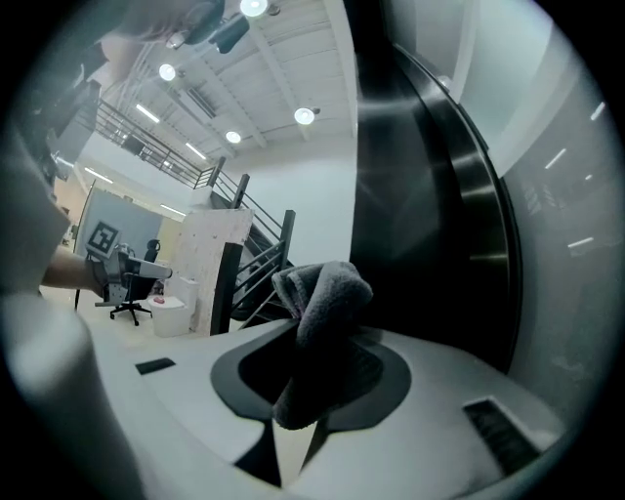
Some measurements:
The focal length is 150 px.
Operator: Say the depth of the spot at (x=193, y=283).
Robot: About 62.4 inches.
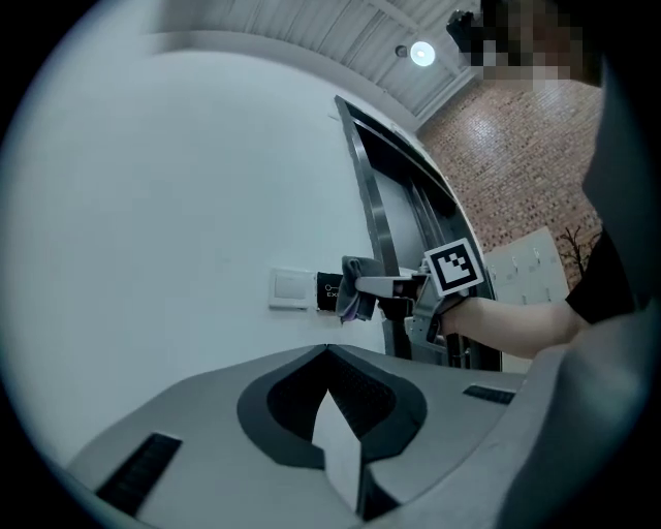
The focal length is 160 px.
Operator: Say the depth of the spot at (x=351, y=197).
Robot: About 21.7 inches.
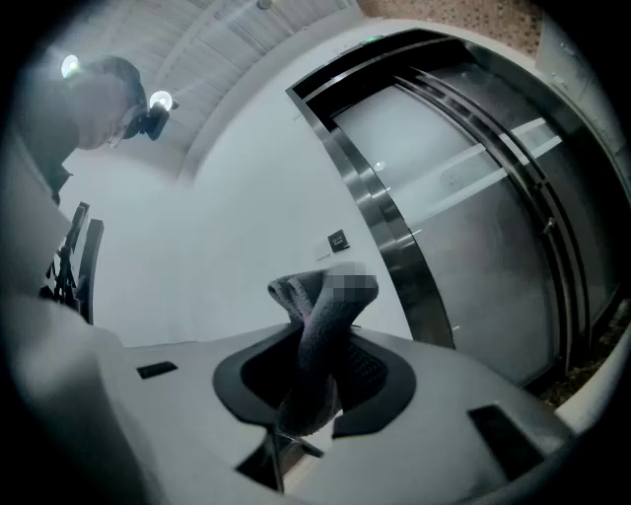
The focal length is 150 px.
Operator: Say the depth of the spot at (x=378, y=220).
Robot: About 22.4 inches.
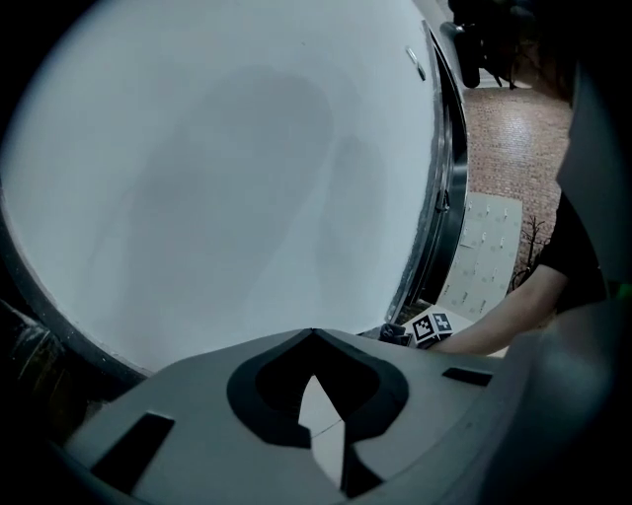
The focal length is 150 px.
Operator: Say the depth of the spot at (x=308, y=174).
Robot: About 8.7 inches.
